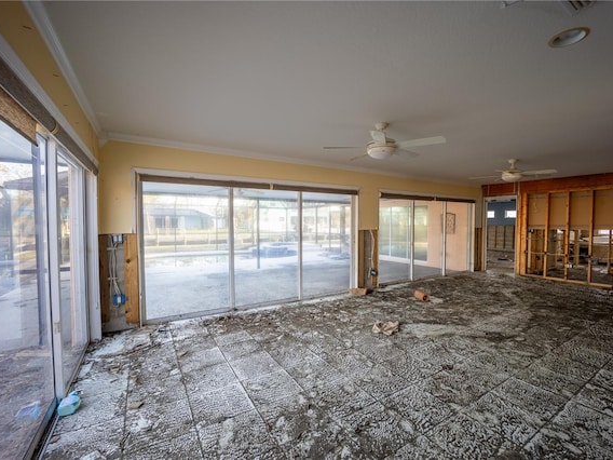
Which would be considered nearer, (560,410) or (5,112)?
(5,112)

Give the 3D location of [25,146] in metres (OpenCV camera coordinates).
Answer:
(-1.85, -0.55, 2.01)

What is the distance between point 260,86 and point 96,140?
2.49 metres

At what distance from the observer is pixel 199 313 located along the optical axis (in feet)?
15.0

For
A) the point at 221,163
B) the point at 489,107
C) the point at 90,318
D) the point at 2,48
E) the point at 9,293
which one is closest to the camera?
the point at 2,48

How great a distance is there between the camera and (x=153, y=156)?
13.6 feet

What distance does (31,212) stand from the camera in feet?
7.13

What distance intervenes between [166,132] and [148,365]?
275cm

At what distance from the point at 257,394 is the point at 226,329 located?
5.37 ft

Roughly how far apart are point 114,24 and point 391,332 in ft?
12.9

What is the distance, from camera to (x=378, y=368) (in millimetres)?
2849

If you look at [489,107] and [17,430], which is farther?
[489,107]

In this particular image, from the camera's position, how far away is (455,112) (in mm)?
2960

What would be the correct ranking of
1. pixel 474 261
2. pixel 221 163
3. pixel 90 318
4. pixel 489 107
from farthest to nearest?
pixel 474 261, pixel 221 163, pixel 90 318, pixel 489 107

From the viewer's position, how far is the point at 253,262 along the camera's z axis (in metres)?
6.81

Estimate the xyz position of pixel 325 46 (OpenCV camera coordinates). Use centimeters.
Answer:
(13, -121, 191)

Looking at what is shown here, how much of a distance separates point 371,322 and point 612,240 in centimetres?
730

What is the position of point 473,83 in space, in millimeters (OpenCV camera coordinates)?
(1394, -1217, 2332)

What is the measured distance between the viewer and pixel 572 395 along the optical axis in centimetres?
233

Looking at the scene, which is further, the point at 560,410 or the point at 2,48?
the point at 560,410

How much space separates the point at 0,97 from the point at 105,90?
4.51ft

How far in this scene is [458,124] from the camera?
3.31 m

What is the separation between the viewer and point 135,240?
407 cm
